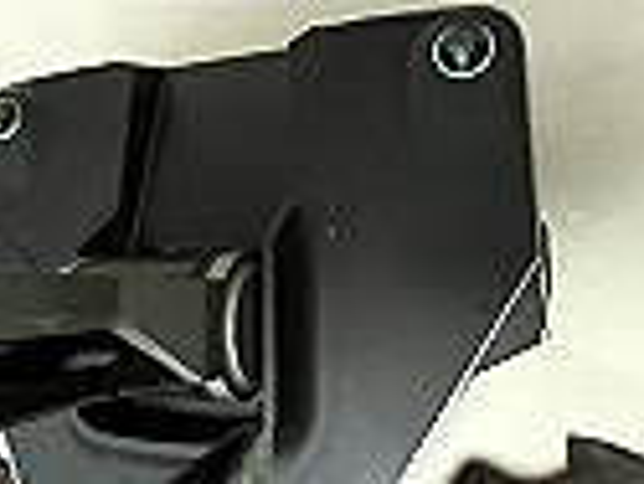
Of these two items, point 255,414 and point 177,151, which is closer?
point 255,414

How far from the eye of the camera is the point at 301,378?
0.396 m

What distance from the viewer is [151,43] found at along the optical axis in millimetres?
838

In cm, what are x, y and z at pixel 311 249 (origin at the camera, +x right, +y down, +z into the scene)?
(-0.9, 0.7, 41.4)

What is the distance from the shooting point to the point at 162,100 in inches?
21.87

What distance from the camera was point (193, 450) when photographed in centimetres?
39.3

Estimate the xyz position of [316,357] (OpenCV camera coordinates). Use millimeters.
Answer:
(-4, 99, 397)

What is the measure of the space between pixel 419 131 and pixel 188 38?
57.5 cm

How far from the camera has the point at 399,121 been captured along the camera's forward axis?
0.415 m

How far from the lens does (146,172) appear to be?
545 millimetres

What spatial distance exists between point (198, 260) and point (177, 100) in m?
0.267

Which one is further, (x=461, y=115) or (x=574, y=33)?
(x=574, y=33)

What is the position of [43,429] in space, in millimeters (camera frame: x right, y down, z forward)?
(-287, 195, 495)

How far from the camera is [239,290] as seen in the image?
371mm

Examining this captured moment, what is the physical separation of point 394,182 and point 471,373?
17.2 cm

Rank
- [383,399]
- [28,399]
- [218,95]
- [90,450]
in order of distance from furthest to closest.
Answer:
[218,95]
[90,450]
[383,399]
[28,399]

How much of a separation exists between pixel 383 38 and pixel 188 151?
9.92 inches

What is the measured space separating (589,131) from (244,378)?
543 millimetres

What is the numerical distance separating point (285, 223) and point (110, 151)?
0.242 meters

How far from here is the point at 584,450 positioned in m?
0.150

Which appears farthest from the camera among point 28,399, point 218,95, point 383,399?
point 218,95

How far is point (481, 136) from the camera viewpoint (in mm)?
393

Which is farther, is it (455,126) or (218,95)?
(218,95)
